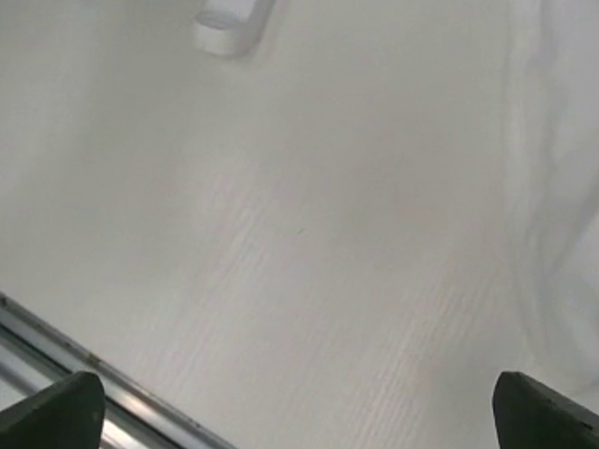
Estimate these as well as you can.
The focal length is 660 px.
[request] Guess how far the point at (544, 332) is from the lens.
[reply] 29.7 cm.
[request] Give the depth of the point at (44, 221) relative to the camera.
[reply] 43.2 cm.
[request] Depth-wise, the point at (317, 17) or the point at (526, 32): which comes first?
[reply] The point at (526, 32).
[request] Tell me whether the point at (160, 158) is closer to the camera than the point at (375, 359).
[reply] No.
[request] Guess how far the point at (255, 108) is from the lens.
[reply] 39.2 cm.
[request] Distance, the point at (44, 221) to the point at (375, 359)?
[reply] 23.5 cm.
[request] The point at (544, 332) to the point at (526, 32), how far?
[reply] 15.1 cm.
